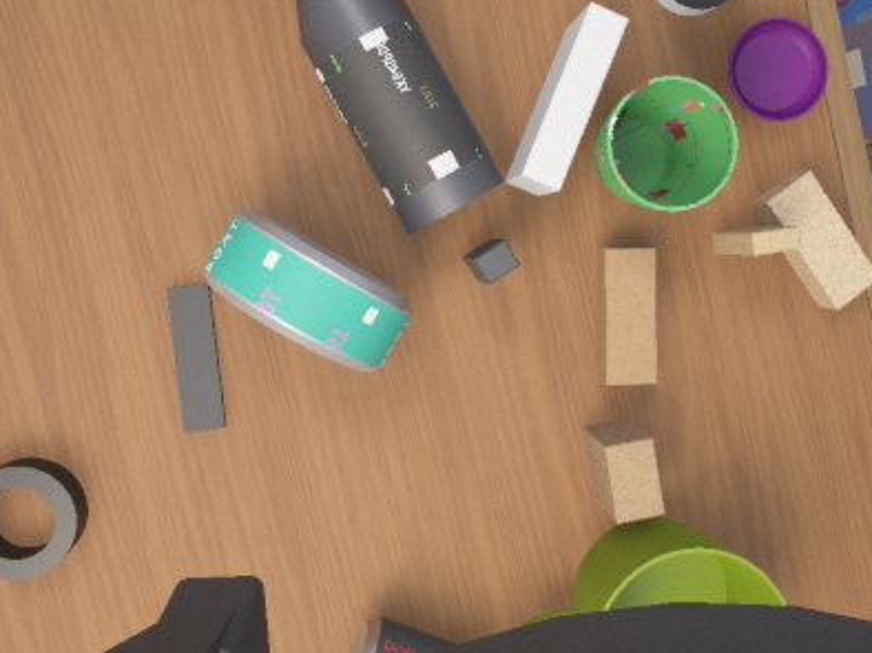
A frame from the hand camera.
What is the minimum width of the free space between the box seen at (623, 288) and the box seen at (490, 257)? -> 0.04 m
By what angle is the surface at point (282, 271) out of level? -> 17 deg
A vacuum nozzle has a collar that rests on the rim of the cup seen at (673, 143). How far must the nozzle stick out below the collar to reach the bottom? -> 0.07 m
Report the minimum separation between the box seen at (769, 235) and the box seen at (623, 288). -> 0.03 m
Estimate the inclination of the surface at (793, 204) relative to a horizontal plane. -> 1 deg
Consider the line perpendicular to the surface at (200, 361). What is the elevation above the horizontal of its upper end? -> 90 deg
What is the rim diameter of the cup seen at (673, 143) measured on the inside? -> 0.05 m
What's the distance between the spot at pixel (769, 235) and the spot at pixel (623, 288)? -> 0.07 m
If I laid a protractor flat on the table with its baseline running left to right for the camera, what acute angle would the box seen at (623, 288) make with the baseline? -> 89 deg
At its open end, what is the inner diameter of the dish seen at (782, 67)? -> 0.05 m
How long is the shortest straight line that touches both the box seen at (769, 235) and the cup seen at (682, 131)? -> 0.03 m
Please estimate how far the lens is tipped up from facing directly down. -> 6 deg
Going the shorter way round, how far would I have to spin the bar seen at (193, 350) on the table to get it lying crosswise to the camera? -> 84 deg
